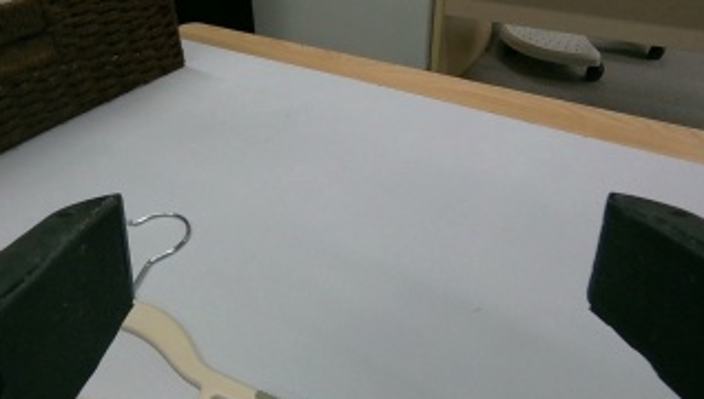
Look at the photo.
- Find the distance between the spot at pixel [643, 182] and the camera. I need it in millimeters.
= 371
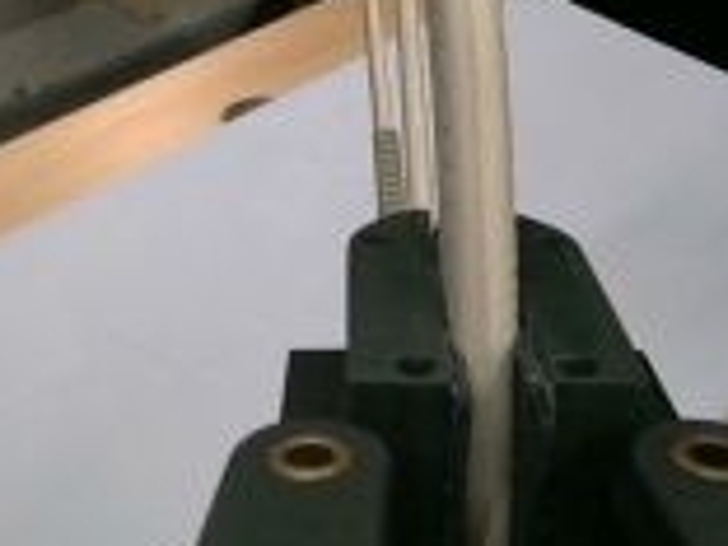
- Find the distance between the spot at pixel [179, 333] and the camera. I need it in millimeters.
= 479
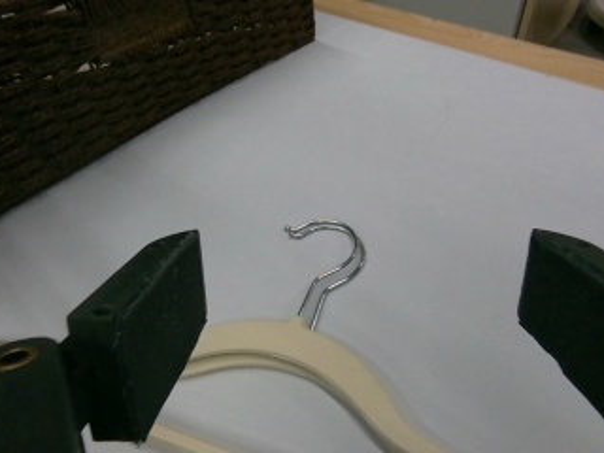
- Find the distance between the spot at pixel [206, 263] and the camera. I need it in millimeters.
= 264
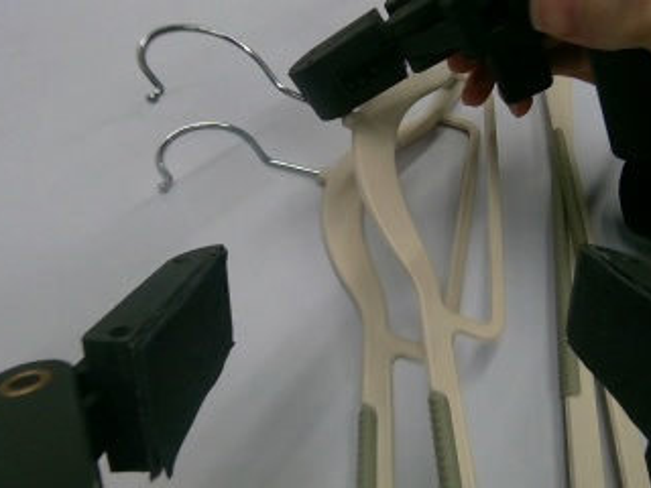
- Find the distance between the spot at pixel [593, 413] and the camera. I need it in millimeters.
= 156
